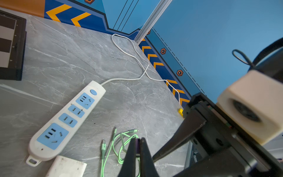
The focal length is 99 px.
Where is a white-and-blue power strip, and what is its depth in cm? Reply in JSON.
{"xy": [65, 121], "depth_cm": 20.4}
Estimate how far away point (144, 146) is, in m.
0.080
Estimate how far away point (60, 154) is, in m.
0.194
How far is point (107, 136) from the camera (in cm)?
27.0
